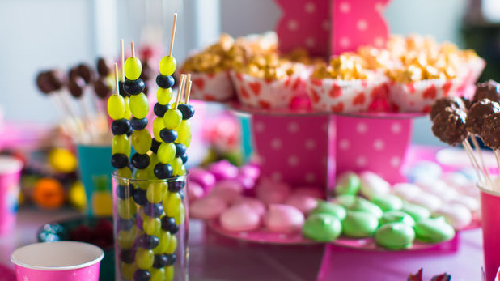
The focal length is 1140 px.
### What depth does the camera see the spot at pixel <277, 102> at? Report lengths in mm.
1127 mm

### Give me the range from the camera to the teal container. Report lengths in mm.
1213 mm

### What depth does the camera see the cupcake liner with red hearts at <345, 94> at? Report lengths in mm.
1097 mm

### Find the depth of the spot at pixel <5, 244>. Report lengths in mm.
1192 mm

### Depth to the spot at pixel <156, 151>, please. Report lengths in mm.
994 mm

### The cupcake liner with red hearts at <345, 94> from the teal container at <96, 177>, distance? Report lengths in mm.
292 mm

